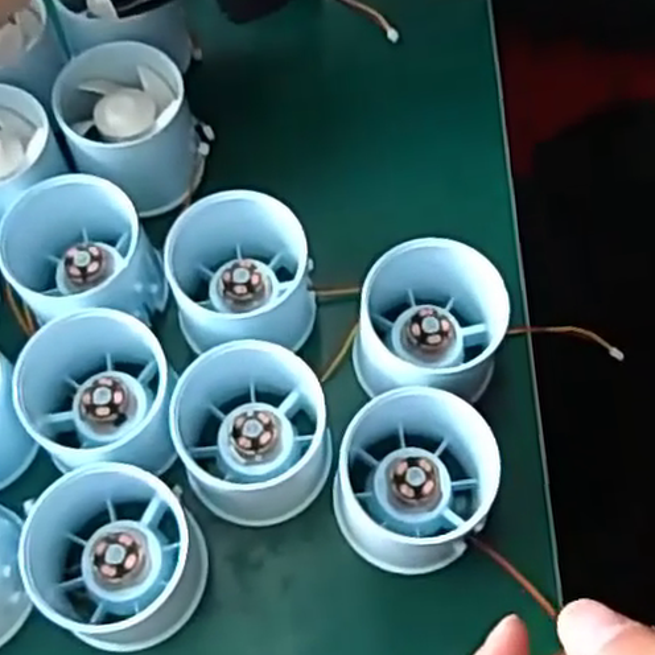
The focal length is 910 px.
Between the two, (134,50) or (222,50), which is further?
(222,50)

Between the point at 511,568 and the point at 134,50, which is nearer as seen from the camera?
the point at 511,568

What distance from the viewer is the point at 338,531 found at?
334 millimetres

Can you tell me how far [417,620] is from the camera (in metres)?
0.32

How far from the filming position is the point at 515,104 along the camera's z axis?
2.575 feet

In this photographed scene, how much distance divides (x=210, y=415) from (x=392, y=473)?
76 mm

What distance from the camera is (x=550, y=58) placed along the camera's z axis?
0.76 m

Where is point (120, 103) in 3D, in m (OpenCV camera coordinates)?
(-0.083, -0.089, 0.357)

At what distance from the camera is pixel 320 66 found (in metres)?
0.43

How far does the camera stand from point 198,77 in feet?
1.38

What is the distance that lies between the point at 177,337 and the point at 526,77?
20.01 inches

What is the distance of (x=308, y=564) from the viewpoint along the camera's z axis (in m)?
0.33

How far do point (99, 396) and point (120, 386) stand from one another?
0.037 feet

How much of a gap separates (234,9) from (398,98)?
10.8cm

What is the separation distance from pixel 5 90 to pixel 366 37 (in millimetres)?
167

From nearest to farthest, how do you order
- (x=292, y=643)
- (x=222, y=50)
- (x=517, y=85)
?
(x=292, y=643) < (x=222, y=50) < (x=517, y=85)

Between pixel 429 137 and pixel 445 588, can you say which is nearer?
pixel 445 588

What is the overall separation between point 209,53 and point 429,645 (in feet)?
0.90

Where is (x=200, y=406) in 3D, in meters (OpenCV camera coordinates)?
(-0.048, 0.030, 0.344)

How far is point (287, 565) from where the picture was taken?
1.082 feet

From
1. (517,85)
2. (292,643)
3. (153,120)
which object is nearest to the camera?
(292,643)

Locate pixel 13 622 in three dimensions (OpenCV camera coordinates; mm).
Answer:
(-108, 102, 317)

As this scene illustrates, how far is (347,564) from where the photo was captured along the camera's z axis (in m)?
0.33
